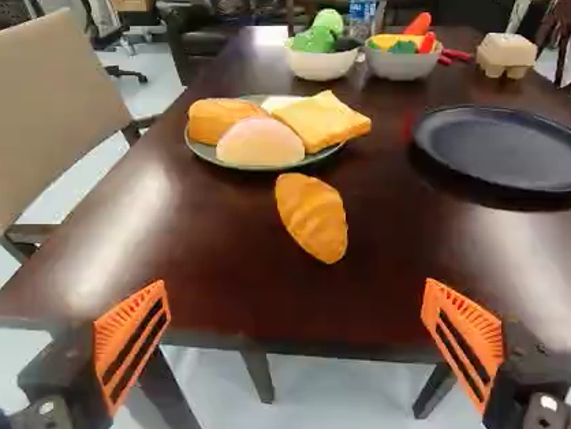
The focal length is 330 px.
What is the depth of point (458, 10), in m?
2.87
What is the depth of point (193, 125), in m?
0.47
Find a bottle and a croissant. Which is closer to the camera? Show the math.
Bottle: at (364, 2), depth ≈ 74.3 cm
Croissant: at (312, 217), depth ≈ 31.8 cm
Depths: 31.8 < 74.3
Closer: croissant
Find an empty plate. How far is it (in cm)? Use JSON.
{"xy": [511, 148], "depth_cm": 48.8}
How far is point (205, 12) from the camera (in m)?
2.61
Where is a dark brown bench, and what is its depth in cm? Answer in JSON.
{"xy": [433, 267], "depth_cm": 31.5}
